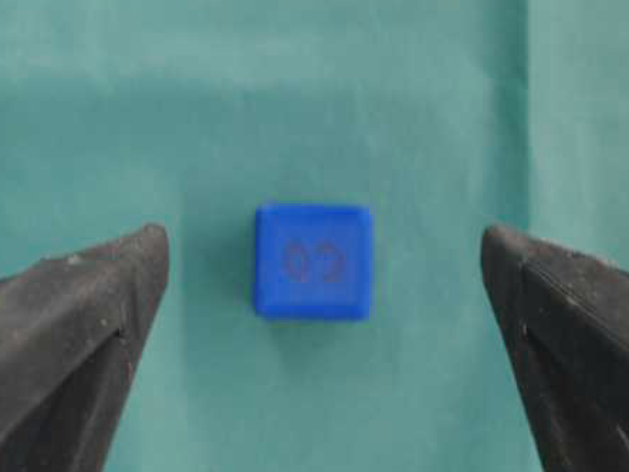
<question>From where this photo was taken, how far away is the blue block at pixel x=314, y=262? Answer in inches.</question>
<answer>11.8</answer>
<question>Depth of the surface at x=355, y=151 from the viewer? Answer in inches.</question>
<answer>13.6</answer>
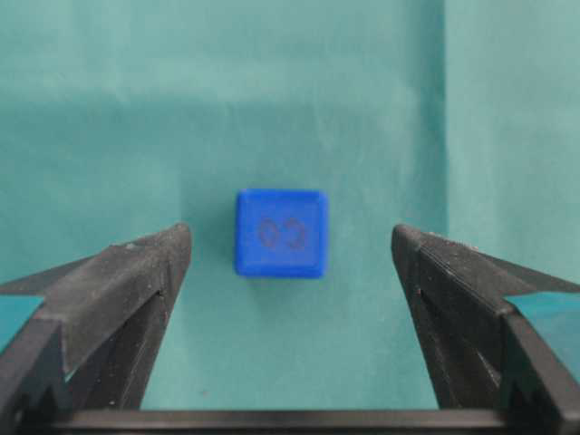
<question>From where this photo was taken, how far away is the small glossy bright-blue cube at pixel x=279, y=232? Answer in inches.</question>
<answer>9.7</answer>
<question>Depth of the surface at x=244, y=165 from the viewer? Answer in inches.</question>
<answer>11.4</answer>
